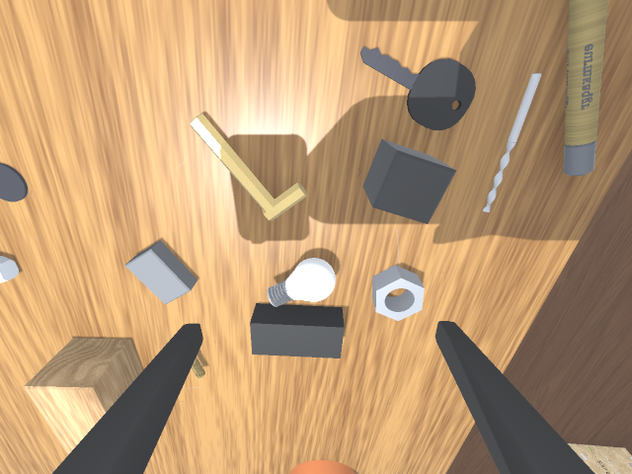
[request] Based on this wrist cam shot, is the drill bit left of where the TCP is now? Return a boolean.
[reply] false
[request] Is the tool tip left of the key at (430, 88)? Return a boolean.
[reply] true
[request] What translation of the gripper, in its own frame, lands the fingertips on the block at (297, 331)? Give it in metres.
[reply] Shift 0.012 m to the left, 0.042 m down and 0.047 m forward.
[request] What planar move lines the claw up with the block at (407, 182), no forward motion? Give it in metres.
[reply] Jog 0.034 m to the right and 0.048 m up.
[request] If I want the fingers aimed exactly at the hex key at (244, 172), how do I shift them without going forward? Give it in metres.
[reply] 0.035 m to the left and 0.046 m up, roughly.
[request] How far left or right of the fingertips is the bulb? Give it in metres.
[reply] Approximately 0.007 m to the left.
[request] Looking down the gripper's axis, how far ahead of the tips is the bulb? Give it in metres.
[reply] Approx. 0.041 m.
